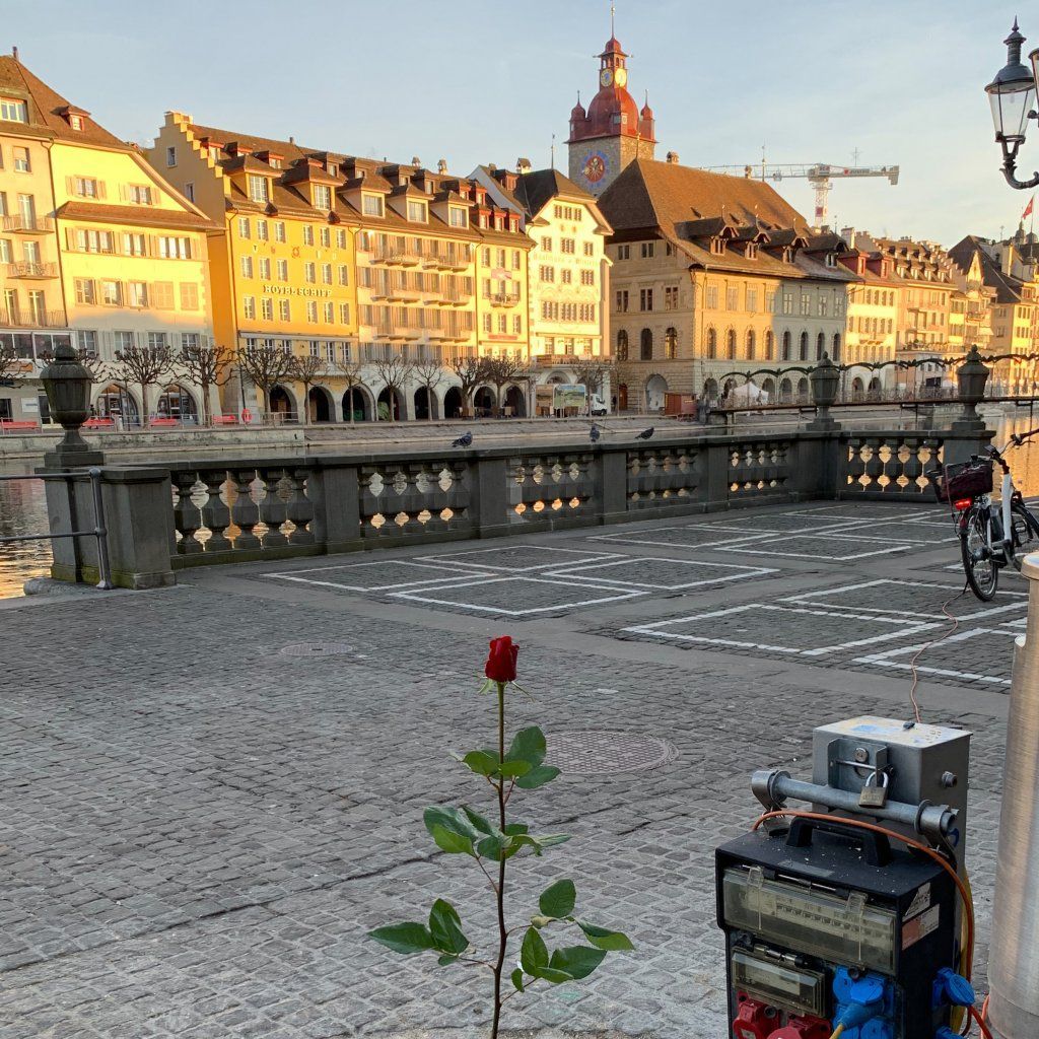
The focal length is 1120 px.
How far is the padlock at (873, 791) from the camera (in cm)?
245.7
